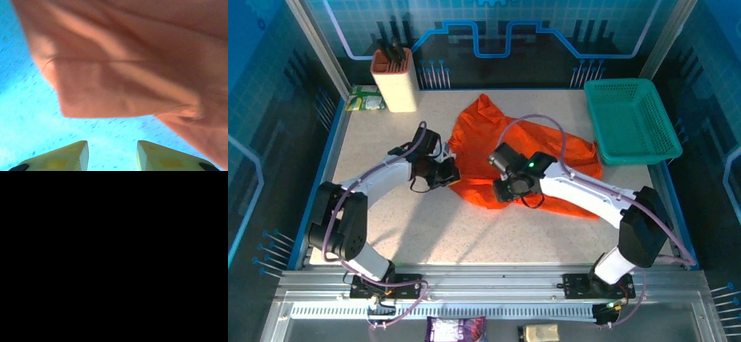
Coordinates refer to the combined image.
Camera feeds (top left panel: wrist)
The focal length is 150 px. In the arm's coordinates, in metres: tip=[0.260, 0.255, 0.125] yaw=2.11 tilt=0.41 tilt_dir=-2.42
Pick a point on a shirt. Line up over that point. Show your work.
Shirt: pixel (140, 68)
Spot straight below the gripper: (117, 120)
Error right in the picture: about 0.024 m
Error up in the picture: about 0.056 m
Picture right, in the arm's axes = (cos(yaw), sin(yaw)) = (cos(2.11), sin(2.11)) = (-0.513, 0.858)
Picture up, in the arm's axes = (-sin(yaw), cos(yaw)) = (-0.858, -0.513)
Move = error right * picture right + error up * picture up = 0.024 * (-0.513, 0.858) + 0.056 * (-0.858, -0.513) = (-0.060, -0.008) m
Target = tip + move = (0.260, 0.255) + (-0.060, -0.008) = (0.200, 0.247) m
Distance to move = sqrt((-0.060)^2 + (-0.008)^2) = 0.061 m
Lined up already (within 0.02 m)? 0.061 >= 0.02, so no
